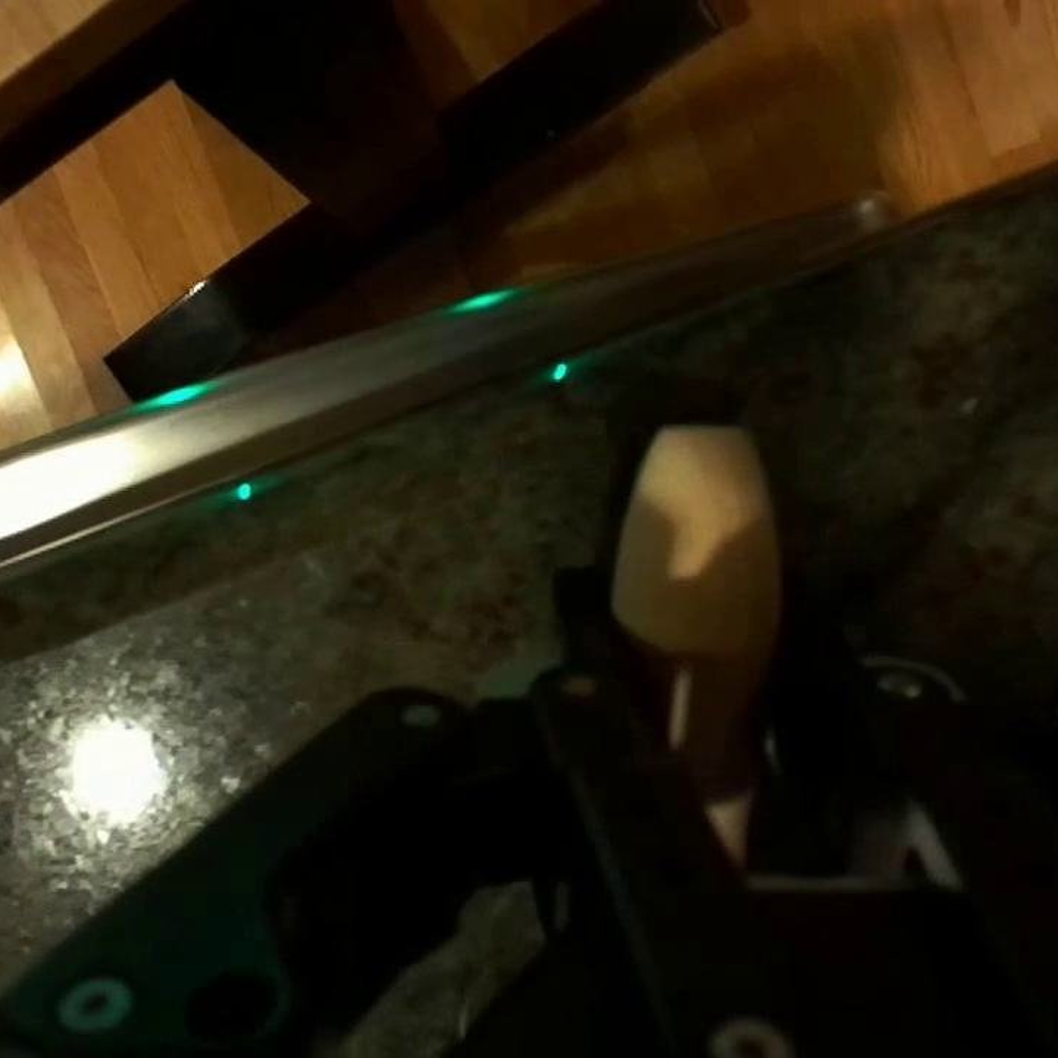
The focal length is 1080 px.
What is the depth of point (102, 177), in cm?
110.3
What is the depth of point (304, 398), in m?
0.236
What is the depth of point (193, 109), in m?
1.089
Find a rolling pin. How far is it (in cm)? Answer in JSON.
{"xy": [697, 542], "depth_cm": 14.4}
